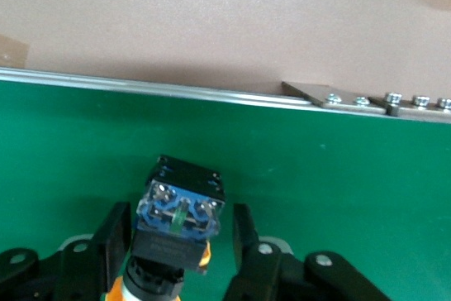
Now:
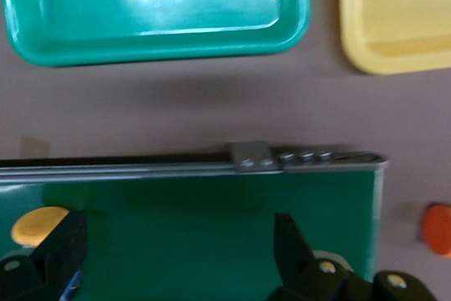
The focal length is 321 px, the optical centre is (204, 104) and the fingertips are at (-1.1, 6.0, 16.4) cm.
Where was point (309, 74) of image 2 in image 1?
[411, 0]
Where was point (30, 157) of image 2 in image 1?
out of view
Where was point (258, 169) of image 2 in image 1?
[351, 108]
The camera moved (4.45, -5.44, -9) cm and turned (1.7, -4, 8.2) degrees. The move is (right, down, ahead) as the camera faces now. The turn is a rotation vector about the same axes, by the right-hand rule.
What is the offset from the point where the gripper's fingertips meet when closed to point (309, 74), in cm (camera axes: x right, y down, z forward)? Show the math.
Match in image 1: (411, 0)
Lens distortion: small
Without the rotation = (411, 0) rotated by (-1.7, 4, -8.2) degrees = (424, -25)
Disparity in x = 424 - 309 = 115 px
Pixels from centre = 424 - 204 = 220 px
Depth = (focal length × move right - pixels from centre × move ahead) / disparity = (321 × 4.45 - 220 × (-9)) / 115 = (1428.45 - (-1980)) / 115 = 3408.45 / 115 = 29.6 cm
Right of the camera = (x - centre x) × depth / focal length = (309 - 204) × 29.6 / 321 = 9.7 cm
Down from the camera = (y - centre y) × depth / focal length = (74 - 104) × 29.6 / 321 = -2.8 cm
Offset = (right, down, depth) - fingertips = (9.7, -2.8, 29.6) - (-1.1, 6.0, 16.4) = (10.8, -8.8, 13.2) cm
If I closed now, would that point be between the fingertips? no
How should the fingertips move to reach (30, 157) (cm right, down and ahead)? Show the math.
Match in image 1: out of view, so can't triangulate
Estimated depth ≈ 31.5 cm
Right of the camera = (x - centre x) × depth / focal length = (30 - 204) × 31.5 / 321 = -17.1 cm
Down from the camera = (y - centre y) × depth / focal length = (157 - 104) × 31.5 / 321 = 5.2 cm
Offset = (right, down, depth) - fingertips = (-17.1, 5.2, 31.5) - (-1.1, 6.0, 16.4) = (-16.0, -0.8, 15.1) cm
If I closed now, would that point be between the fingertips? no
